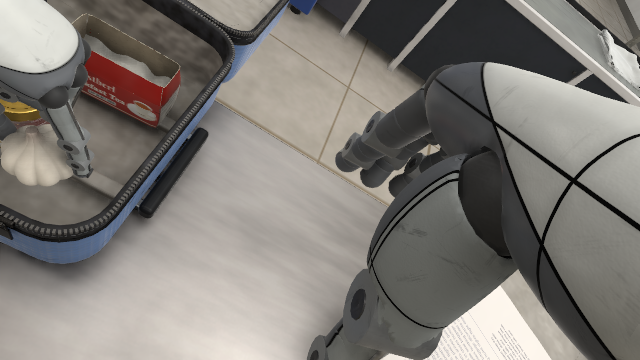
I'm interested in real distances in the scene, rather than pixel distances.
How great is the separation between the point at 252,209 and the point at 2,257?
0.975 ft

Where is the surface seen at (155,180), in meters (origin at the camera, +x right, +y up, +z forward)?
(-0.230, -0.001, 0.531)

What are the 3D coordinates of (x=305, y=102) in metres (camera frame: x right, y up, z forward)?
(-0.074, 0.393, 1.933)

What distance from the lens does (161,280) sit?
47.5cm

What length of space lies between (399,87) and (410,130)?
237.3cm

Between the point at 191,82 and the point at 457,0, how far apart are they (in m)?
1.87

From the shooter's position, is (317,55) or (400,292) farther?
(317,55)

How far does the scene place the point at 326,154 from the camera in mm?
1833

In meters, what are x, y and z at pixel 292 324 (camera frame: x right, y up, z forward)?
(-0.038, -0.201, 0.529)

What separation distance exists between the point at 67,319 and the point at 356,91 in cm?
194.5

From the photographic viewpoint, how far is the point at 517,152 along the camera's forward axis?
75mm

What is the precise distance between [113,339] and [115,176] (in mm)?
203

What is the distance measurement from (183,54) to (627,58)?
9.270 feet

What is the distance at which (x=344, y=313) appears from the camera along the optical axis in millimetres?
121

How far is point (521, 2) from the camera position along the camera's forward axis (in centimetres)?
193.6

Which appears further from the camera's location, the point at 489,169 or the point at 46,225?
the point at 46,225

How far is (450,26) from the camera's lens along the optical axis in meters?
2.14

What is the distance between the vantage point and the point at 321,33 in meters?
2.28

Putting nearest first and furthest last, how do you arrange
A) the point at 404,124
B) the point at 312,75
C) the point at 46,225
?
the point at 404,124 → the point at 46,225 → the point at 312,75

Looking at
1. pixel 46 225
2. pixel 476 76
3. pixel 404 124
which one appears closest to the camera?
pixel 476 76

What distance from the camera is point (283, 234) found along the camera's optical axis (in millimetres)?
589

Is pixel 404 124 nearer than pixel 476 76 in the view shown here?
No

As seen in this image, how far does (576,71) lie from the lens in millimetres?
2120
